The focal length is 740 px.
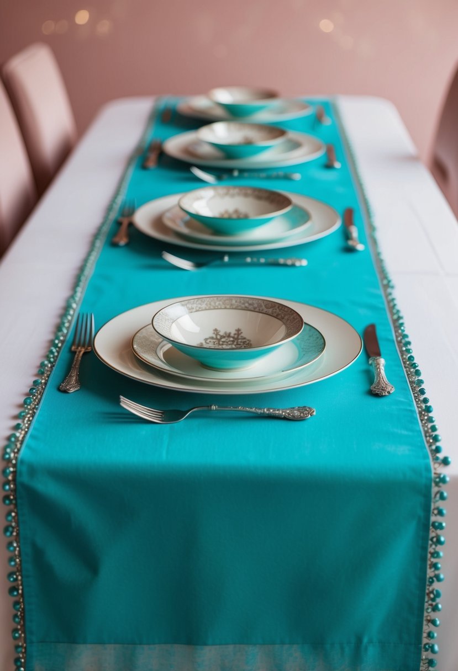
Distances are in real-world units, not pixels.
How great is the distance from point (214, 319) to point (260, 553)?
262 mm

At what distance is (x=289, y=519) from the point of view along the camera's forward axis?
65 centimetres

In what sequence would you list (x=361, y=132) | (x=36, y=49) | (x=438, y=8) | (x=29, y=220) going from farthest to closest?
(x=438, y=8) → (x=36, y=49) → (x=361, y=132) → (x=29, y=220)

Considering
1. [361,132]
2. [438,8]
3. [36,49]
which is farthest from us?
[438,8]

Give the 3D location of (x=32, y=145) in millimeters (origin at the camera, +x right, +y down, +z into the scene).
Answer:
(-547, -530, 2062)

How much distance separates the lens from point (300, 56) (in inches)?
126

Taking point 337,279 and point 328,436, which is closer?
point 328,436

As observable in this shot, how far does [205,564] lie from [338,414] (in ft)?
0.61

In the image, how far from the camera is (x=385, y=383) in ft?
2.46

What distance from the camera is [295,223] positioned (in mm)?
1206

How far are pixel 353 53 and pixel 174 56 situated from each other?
0.78 meters

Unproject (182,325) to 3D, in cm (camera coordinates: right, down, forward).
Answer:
(-5, -1, 79)

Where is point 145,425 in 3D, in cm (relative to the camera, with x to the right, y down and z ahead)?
(-8, 8, 69)

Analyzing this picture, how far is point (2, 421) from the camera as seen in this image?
708 millimetres

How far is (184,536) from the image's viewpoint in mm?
656

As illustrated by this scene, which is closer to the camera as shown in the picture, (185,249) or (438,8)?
(185,249)

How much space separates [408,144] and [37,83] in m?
1.07

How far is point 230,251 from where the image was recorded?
1.12 m

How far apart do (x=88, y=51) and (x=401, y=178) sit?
7.11 feet

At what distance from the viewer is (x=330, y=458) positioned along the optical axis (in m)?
0.64

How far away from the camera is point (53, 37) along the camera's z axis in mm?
3182

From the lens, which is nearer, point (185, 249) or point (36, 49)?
point (185, 249)

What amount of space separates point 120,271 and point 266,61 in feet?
8.01
